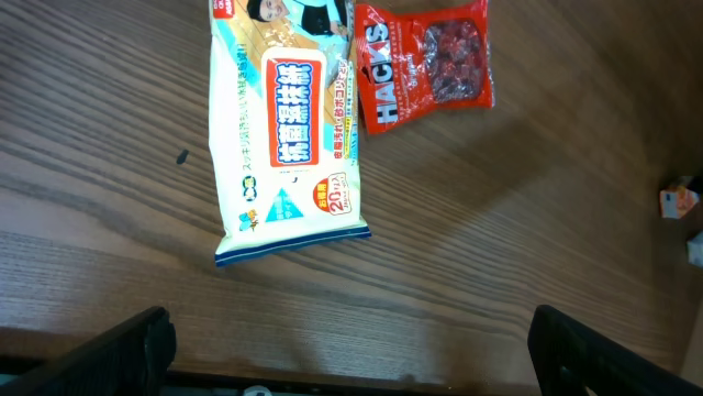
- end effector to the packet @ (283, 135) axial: 20.3 cm
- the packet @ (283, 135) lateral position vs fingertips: 5.3 cm to the left
